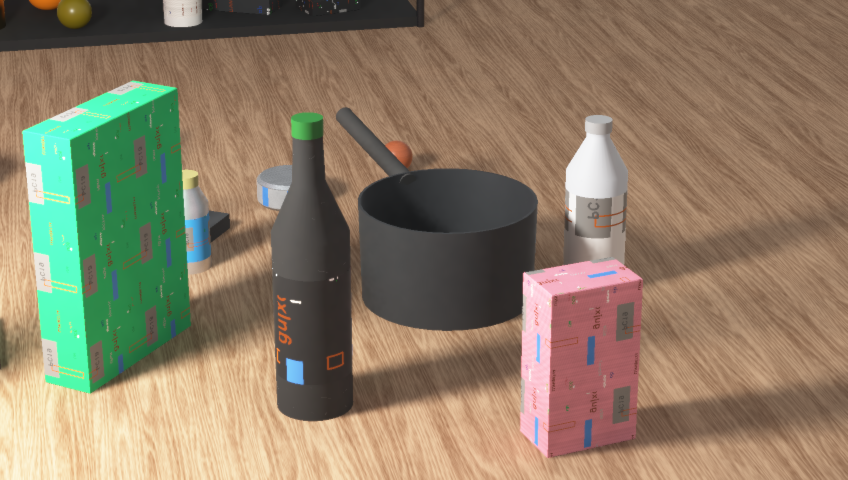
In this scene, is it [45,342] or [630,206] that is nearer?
[45,342]

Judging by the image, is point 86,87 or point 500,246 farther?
point 86,87

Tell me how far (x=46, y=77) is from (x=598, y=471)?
1.433 meters

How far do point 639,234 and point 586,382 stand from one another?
1.821 ft

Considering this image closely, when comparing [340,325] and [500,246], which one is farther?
[500,246]

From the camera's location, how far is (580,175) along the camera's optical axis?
2.014m

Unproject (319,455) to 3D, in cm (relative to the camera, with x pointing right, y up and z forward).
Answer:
(-9.9, -20.4, 172.4)

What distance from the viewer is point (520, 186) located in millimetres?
2069

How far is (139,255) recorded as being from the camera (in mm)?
1876

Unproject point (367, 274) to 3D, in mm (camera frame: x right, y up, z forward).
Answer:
(-62, -38, 2012)

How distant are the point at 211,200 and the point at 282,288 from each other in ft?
2.027

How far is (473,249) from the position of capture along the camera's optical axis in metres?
1.942

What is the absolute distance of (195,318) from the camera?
79.05 inches

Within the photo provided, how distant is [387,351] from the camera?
6.334 ft

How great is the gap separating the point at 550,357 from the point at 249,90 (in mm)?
1198

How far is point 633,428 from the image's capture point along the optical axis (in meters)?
1.746

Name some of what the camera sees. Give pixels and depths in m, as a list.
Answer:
- bottle (311,287): 1.732 m

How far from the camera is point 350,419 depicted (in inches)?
70.49
